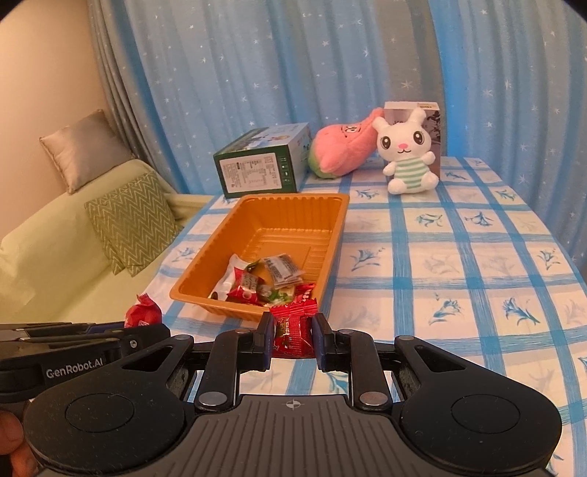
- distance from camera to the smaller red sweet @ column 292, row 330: 5.6 inches
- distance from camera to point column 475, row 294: 13.0 inches
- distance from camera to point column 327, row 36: 26.1 inches
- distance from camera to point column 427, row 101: 25.1 inches
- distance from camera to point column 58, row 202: 37.3 inches
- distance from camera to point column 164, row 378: 2.4 inches
